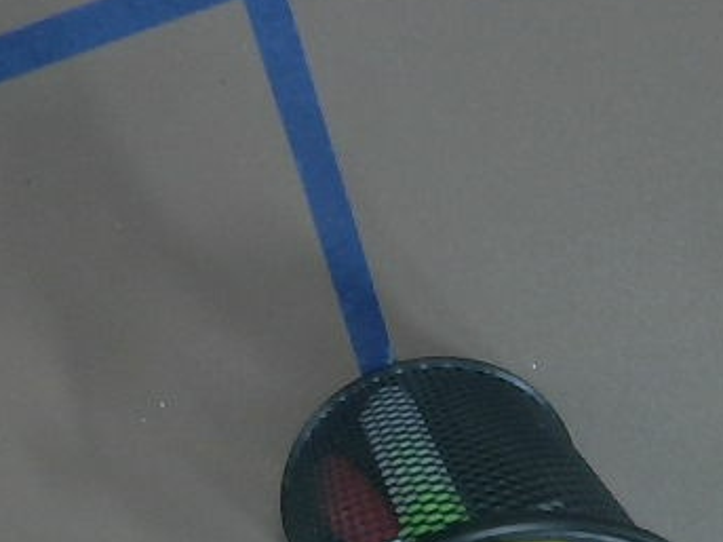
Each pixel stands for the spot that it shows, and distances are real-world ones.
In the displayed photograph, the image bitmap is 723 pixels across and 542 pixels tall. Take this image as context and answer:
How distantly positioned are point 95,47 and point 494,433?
13.0 centimetres

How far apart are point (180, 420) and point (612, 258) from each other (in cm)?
12.1

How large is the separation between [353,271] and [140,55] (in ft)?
0.245

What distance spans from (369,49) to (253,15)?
1.13 inches

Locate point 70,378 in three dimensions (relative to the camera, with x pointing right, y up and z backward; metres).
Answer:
(-0.077, -0.028, -0.253)

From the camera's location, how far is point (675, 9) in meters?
0.248

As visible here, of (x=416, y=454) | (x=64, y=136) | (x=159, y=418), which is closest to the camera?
(x=416, y=454)

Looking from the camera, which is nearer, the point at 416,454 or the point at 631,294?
the point at 416,454

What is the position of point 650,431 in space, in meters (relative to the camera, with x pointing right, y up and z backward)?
(0.079, -0.044, -0.275)

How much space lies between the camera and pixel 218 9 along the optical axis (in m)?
0.236

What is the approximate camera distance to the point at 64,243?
24.5 centimetres

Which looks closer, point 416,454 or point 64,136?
point 416,454

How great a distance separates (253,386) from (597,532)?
111 millimetres

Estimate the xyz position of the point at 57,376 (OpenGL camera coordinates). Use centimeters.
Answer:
(-8.1, -2.8, -25.3)

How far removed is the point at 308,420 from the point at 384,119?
0.082 metres

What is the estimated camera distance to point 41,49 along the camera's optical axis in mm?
233

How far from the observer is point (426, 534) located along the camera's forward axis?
17.9 centimetres

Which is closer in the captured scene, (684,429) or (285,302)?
(285,302)

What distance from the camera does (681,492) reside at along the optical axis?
28.1cm

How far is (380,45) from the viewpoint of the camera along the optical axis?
242 mm

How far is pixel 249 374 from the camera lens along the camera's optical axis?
258 mm

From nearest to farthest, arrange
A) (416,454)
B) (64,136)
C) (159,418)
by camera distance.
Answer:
(416,454)
(64,136)
(159,418)

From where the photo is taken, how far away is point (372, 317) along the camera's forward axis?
0.258 metres
